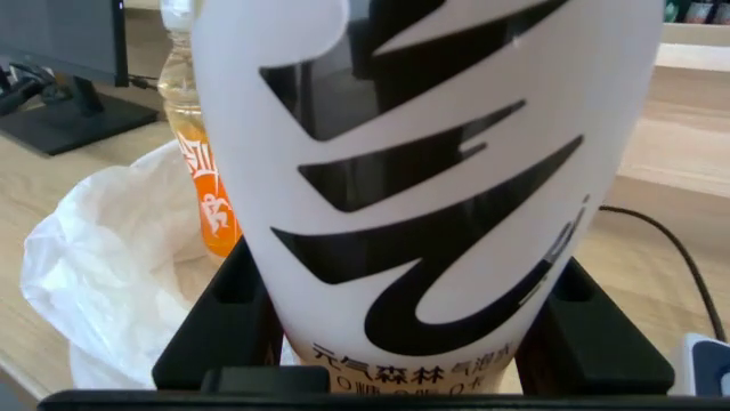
- Which object lies further away from the lens, point column 627, row 306 or point column 696, row 212?
- point column 696, row 212
- i need the depth for point column 666, row 381
- approximately 6.4 cm
- How far into the scene is point column 340, row 367, counting from the camera?
- approximately 7.9 cm
- What's the depth to point column 416, row 88?
- approximately 4.5 cm
- checking depth order, point column 76, row 223 or point column 318, row 309 nearer the camera?
- point column 318, row 309
- Length of the straight line joining point column 76, row 223 and point column 627, row 306?
- approximately 41.5 cm
- How far apart are point column 696, row 212 and point column 340, row 367 in real space, point to point?
- approximately 53.5 cm
